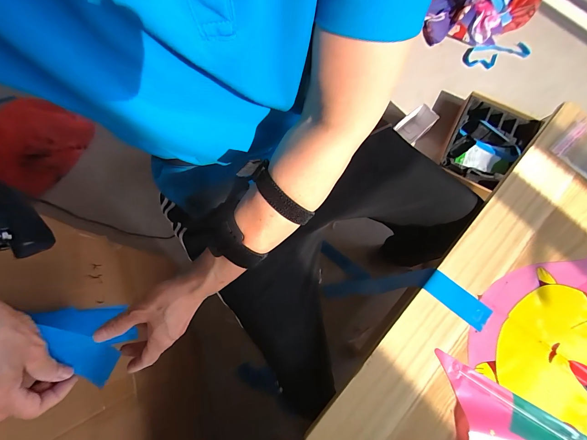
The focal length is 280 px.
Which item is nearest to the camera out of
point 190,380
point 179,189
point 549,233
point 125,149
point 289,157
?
point 289,157

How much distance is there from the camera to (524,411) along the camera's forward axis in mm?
411

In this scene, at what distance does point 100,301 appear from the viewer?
0.502 metres

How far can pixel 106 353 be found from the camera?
32.2 cm

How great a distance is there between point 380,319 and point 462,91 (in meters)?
0.948

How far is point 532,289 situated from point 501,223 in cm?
11.4

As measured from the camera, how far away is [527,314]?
0.448 meters

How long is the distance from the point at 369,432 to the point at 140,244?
2.477 ft

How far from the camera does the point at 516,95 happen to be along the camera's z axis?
3.854ft

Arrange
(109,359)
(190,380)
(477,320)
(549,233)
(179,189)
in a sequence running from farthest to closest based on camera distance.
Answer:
(190,380) > (549,233) > (477,320) > (179,189) > (109,359)

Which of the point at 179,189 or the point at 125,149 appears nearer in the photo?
the point at 179,189

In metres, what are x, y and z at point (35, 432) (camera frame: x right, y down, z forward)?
(-0.306, 0.253, 0.338)

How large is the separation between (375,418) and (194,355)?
2.146 feet

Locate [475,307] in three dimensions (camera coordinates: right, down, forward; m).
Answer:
(0.288, 0.139, 0.450)

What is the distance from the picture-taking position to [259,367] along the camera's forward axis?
88.6 cm

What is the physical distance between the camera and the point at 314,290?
1.655ft

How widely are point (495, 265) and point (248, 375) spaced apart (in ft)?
2.448

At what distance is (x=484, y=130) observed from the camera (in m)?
1.068

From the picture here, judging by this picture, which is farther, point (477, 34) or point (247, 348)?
point (477, 34)

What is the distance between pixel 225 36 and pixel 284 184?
11.1 cm

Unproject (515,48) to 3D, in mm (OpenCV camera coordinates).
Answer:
(943, -733, 1214)

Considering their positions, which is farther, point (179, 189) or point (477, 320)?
point (477, 320)

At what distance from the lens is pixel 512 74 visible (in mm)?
1205
